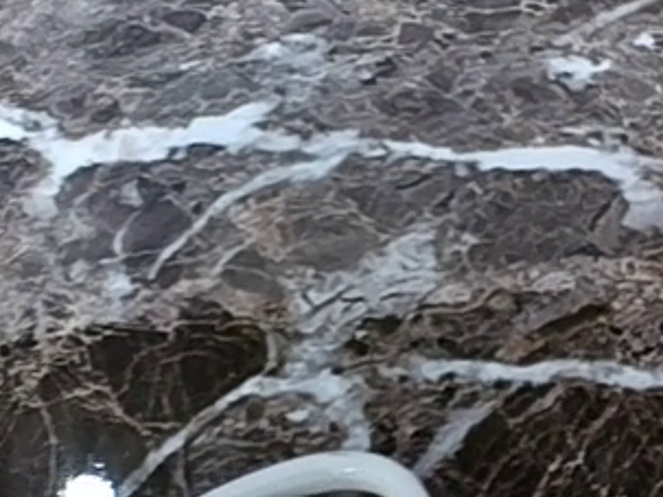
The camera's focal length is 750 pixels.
Query: Depth reading at point [20, 491]?
Options: 3.3 centimetres | 15.2 centimetres | 32.7 centimetres | 7.1 centimetres
Result: 15.2 centimetres
Query: So how far away from us is point [583, 209] in this picture?
Options: 28.9 centimetres | 13.9 centimetres
Result: 13.9 centimetres
Query: Depth estimate for point [40, 119], please.
Options: 17.9 centimetres | 27.3 centimetres
Result: 17.9 centimetres
Query: Estimate the distance between the camera and point [184, 362].
Options: 27.9 centimetres | 8.1 centimetres | 15.0 centimetres
Result: 15.0 centimetres
Query: distance point [20, 491] and point [68, 463]
Options: 1.5 centimetres | 3.3 centimetres
Result: 1.5 centimetres
Query: Measure the straight-line distance from point [583, 209] to point [40, 119].
Options: 7.4 centimetres | 13.0 centimetres
Result: 13.0 centimetres
